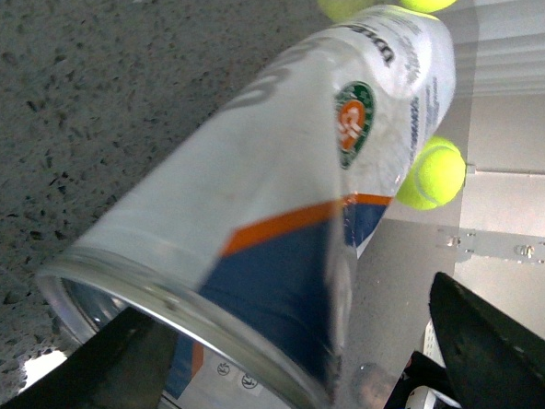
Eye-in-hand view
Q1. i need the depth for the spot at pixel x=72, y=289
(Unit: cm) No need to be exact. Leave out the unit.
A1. 10

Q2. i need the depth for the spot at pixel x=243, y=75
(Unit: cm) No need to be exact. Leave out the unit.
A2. 16

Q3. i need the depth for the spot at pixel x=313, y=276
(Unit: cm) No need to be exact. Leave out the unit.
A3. 9

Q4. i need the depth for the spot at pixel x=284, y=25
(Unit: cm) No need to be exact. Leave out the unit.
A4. 19

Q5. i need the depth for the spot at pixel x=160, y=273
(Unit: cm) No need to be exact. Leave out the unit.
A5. 7

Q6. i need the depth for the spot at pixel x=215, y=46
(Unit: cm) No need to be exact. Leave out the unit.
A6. 14

